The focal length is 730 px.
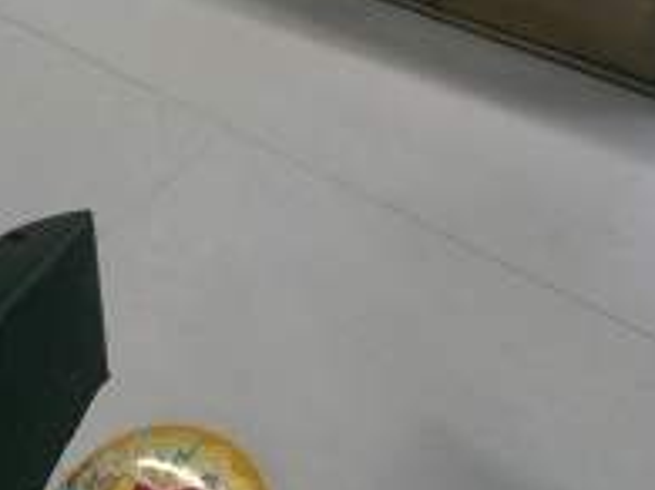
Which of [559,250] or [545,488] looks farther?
[559,250]

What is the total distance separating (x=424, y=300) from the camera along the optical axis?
164 millimetres

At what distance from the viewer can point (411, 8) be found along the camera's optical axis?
0.23 metres

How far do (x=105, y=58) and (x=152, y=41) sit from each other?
1.6 cm

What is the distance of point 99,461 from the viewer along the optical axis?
0.463 feet

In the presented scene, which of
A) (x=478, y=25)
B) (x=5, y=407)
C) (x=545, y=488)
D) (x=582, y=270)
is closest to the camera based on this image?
(x=5, y=407)

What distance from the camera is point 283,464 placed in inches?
5.63

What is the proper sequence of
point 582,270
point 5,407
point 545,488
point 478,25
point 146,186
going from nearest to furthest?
point 5,407, point 545,488, point 582,270, point 146,186, point 478,25

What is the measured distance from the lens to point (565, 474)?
0.451 ft

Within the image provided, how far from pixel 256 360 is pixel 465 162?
7.5 centimetres

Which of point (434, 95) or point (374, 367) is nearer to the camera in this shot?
point (374, 367)

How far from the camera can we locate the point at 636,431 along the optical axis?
0.14m

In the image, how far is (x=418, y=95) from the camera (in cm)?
20.6

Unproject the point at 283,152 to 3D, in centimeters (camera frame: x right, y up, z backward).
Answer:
(-1.2, 2.5, -19.7)

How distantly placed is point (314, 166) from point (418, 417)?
0.07 metres

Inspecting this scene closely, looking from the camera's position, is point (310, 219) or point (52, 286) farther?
point (310, 219)

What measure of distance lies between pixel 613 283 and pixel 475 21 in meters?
0.10

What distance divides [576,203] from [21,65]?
175 mm

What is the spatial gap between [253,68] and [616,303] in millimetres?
124

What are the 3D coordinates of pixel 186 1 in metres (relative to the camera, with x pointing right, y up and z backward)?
(-0.048, 0.084, -0.246)

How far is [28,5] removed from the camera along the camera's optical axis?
254mm

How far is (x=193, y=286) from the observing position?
17.1 cm

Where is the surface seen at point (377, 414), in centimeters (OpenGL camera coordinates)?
(1.0, -3.4, -14.8)
